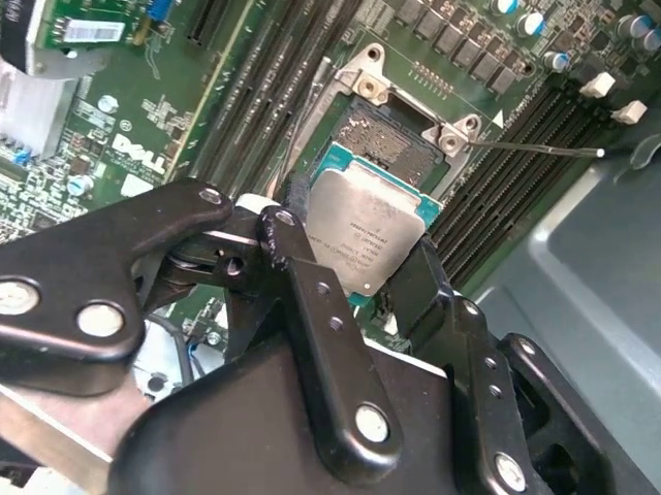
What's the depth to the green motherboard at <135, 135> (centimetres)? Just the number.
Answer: 20
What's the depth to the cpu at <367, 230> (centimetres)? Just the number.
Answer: 15
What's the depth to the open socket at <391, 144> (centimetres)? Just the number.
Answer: 20
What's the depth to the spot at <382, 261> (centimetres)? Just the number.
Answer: 16
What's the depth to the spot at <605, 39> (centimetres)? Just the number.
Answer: 18
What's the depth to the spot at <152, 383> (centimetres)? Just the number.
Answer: 29
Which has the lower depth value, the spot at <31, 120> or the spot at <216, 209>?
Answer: spot at <216, 209>
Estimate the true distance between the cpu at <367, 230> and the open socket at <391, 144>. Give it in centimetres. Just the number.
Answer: 7
